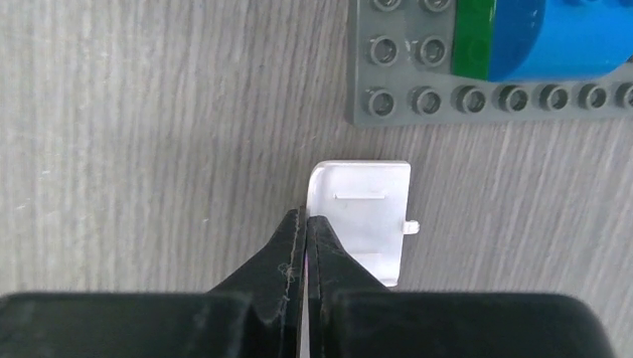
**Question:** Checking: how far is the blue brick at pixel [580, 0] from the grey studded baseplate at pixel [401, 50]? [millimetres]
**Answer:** 50 mm.

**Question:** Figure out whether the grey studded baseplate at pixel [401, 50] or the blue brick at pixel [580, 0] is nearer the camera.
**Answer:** The blue brick.

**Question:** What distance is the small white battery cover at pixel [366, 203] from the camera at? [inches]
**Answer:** 6 in.

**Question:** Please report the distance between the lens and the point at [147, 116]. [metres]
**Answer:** 0.13 m.

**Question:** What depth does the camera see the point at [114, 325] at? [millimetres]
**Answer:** 32 mm.

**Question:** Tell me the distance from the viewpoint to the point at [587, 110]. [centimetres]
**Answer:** 16 cm.

